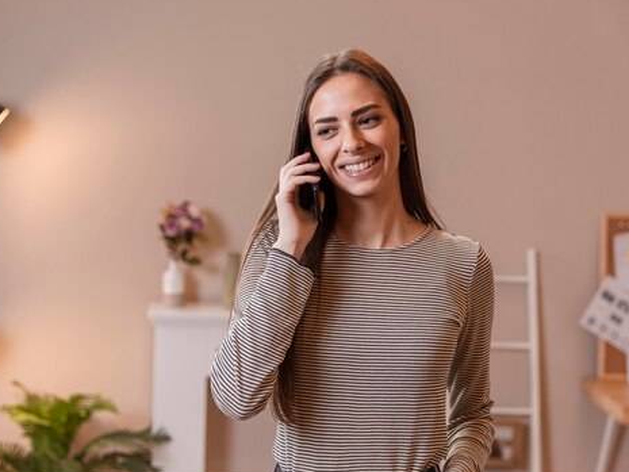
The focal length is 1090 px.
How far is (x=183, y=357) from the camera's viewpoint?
401 cm

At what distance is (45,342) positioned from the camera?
4213mm

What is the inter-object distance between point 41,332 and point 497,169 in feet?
6.23

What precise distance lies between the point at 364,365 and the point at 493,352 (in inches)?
114

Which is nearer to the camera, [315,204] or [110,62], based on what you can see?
[315,204]

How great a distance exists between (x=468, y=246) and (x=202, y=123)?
264cm

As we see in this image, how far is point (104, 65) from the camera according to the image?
13.8 ft

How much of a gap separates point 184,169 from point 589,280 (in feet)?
5.46

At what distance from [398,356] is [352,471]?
18 cm

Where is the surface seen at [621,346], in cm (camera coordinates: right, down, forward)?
(120, 44, 432)

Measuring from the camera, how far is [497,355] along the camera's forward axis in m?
4.36

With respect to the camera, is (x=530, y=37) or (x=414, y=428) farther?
(x=530, y=37)

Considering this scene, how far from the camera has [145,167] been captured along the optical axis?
4225 mm

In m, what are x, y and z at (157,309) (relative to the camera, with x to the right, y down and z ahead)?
(-0.58, 0.27, 4.03)

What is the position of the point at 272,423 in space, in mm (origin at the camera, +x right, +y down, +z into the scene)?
(-166, 745, 4303)

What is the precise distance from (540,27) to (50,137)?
196 cm

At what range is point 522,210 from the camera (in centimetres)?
434

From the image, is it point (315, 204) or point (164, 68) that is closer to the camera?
point (315, 204)

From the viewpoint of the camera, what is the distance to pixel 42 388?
166 inches

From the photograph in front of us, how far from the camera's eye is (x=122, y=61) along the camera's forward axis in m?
4.20

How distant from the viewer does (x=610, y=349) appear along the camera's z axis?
4325 mm
